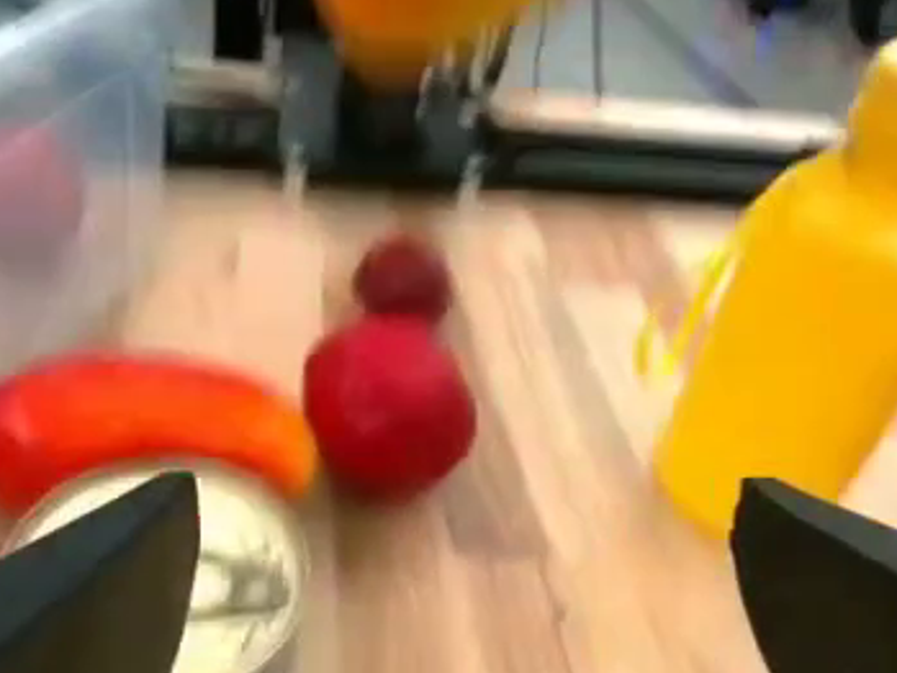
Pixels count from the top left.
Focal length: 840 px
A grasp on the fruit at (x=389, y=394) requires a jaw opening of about 6 centimeters.
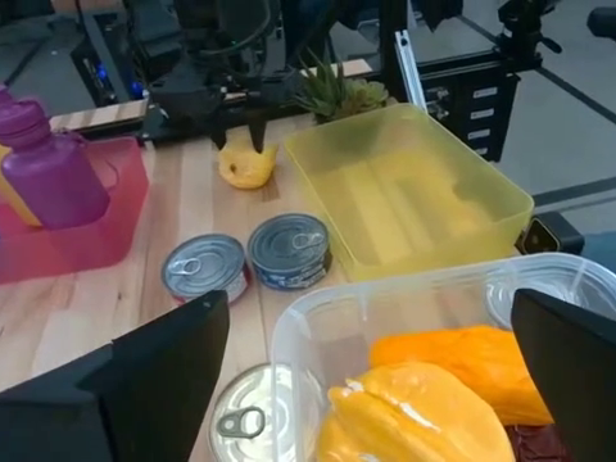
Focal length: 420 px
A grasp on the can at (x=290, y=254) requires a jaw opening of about 8 centimeters.
